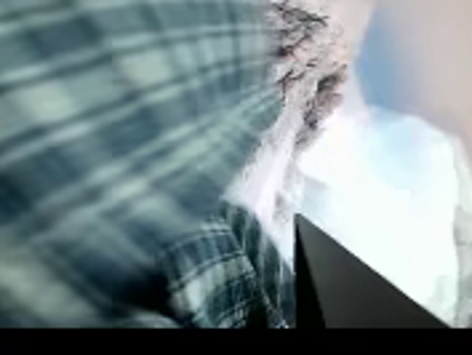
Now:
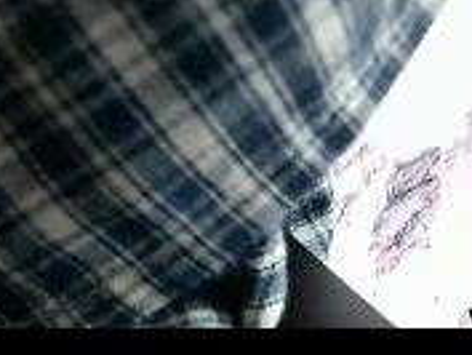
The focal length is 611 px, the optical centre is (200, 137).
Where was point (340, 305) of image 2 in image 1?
on the gripper
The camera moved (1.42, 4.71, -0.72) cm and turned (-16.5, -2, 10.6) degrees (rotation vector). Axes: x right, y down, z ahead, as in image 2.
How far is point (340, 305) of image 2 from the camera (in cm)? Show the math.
In image 1: it moves with the camera, so can't triangulate
Depth by eye ≈ 11.6 cm
